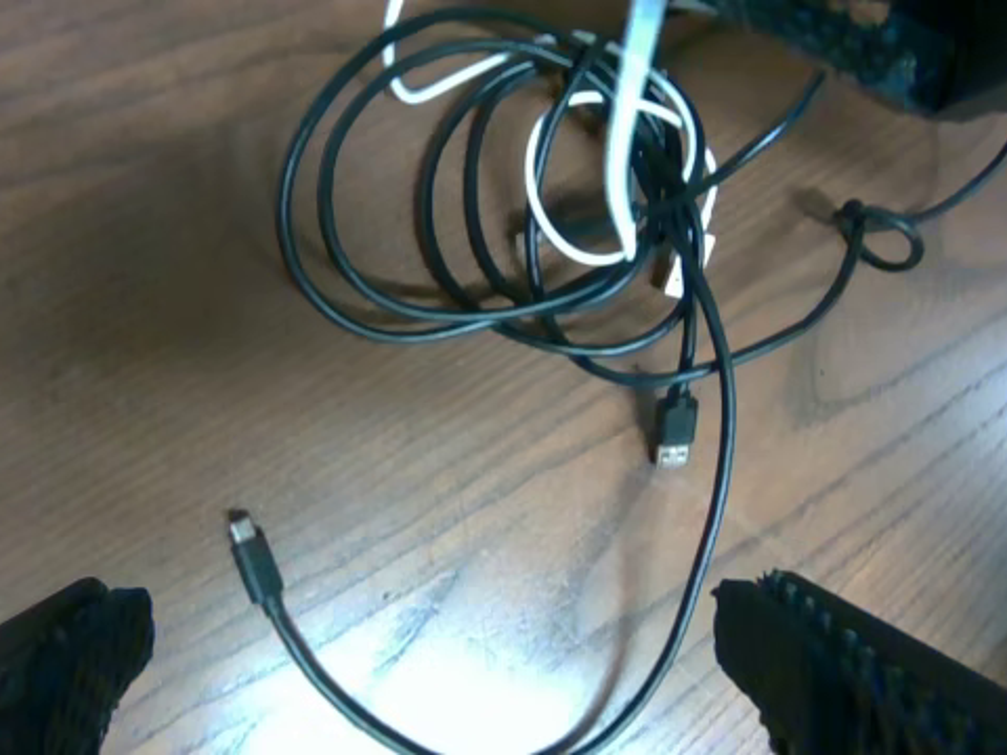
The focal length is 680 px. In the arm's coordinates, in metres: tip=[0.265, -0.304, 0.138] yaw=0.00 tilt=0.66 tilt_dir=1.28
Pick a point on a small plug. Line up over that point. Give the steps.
Small plug: pixel (678, 407)
Spot straight below the gripper: (341, 547)
Error right in the picture ≈ 0.126 m
Error up in the picture ≈ 0.052 m
Picture right, in the arm's axes = (cos(yaw), sin(yaw)) = (cos(0.00), sin(0.00)) = (1.000, 0.000)
Picture up, in the arm's axes = (-sin(yaw), cos(yaw)) = (0.000, 1.000)
Move = error right × picture right + error up × picture up = 0.126 × (1.000, 0.000) + 0.052 × (0.000, 1.000) = (0.126, 0.052) m
New position = tip + move = (0.265, -0.304) + (0.126, 0.052) = (0.391, -0.252) m
Distance to move = √(0.126² + 0.052²) = 0.136 m
Lined up before moving (within 0.02 m)? 0.136 ≥ 0.02, so no
